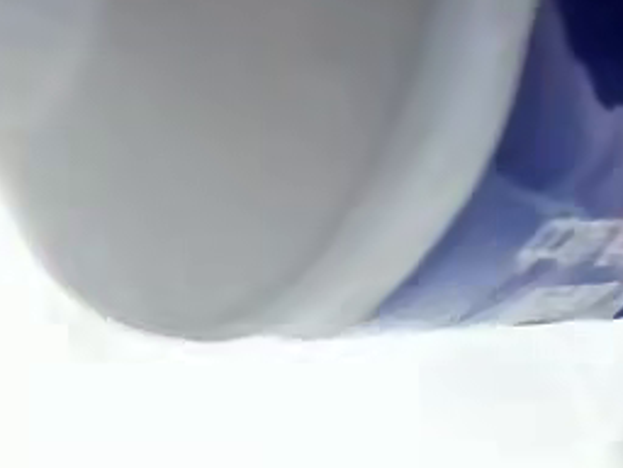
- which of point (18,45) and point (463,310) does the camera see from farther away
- Point (463,310), by depth.
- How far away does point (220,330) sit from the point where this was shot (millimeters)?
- Looks like 57 mm.
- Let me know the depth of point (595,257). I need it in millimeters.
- 71 mm.
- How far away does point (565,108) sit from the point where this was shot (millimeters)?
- It's about 54 mm away.
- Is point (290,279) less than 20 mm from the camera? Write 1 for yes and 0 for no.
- 0
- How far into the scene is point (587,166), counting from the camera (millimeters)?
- I'd estimate 59 mm.
